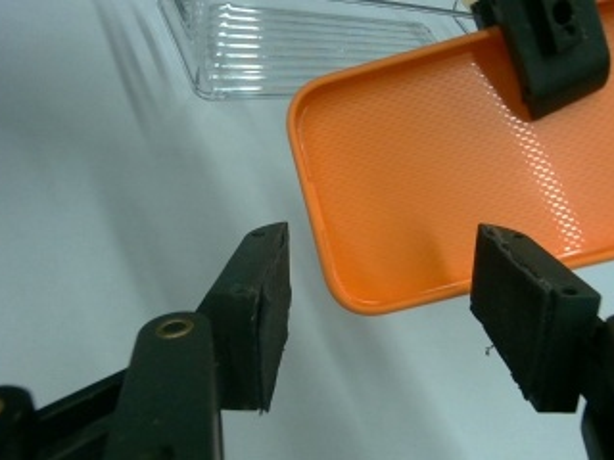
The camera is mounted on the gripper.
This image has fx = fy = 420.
1. The case at <459, 181> or pixel <198, 29>: which one is nearer the camera? Answer in a sentence.
The case at <459, 181> is closer.
2. How far are the case at <459, 181> and pixel <119, 39> from each other? Answer in cm. No need to be exact. Answer in a sentence.
It comes to 23 centimetres.
3. What distance separates pixel <469, 64> from the camera? Answer in cm. No need to be exact. Tell me briefly.
Approximately 12 centimetres.
4. How far into the scene is pixel <601, 123>, counting from the camera? Answer in cm. No need to be exact. Answer in a sentence.
I'd estimate 12 centimetres.
5. Compare the depth of pixel <484, 45> and pixel <29, 100>; which is closer to the camera? Answer in a sentence.
Pretty sure it's pixel <484, 45>.
6. What is the depth value of pixel <346, 248>? Answer in cm. No need to be exact. Tell me briefly.
Around 13 centimetres.
7. How far would I have to move to get from pixel <601, 123> to pixel <469, 64> in a straight line? Answer in cm. No need to be exact. Answer in a sentence.
I get 4 centimetres.
